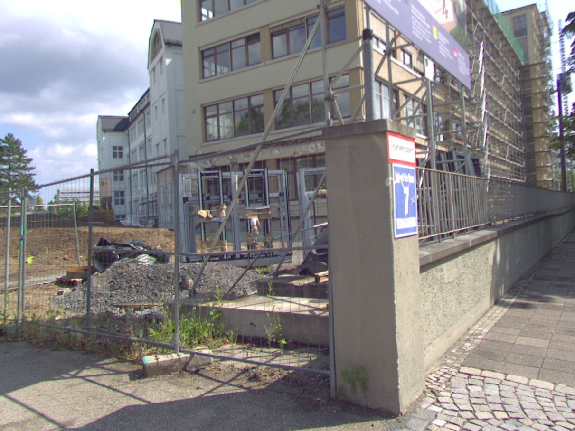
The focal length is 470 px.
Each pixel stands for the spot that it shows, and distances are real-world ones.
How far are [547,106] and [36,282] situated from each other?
2729 inches

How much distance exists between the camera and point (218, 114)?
31.0 metres

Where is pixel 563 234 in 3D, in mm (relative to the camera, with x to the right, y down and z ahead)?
(9365, 604, 16328)

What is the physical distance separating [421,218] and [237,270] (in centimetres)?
656

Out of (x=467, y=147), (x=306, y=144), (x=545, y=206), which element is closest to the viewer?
(x=545, y=206)

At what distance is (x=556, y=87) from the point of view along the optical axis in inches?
2769

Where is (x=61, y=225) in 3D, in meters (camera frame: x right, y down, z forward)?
(-12.29, 0.50, 25.52)

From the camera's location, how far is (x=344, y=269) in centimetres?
769

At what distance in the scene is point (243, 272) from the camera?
9.64 m

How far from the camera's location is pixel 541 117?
236ft

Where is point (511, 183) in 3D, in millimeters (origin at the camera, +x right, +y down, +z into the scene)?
(4051, -570, 8661)

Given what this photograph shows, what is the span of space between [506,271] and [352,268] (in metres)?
2.22

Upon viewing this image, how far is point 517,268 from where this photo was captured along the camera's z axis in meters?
7.88

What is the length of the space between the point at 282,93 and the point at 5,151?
86.4m

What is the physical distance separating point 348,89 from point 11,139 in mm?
88225

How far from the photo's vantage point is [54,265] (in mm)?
17945

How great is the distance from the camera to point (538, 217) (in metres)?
11.0

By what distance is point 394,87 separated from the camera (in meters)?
6.70

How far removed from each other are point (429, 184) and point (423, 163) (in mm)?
8421

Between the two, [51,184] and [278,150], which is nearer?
[51,184]

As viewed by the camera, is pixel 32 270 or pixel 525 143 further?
pixel 525 143

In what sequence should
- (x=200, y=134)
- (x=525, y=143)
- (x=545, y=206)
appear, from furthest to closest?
(x=525, y=143), (x=200, y=134), (x=545, y=206)

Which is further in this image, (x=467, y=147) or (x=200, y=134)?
(x=467, y=147)
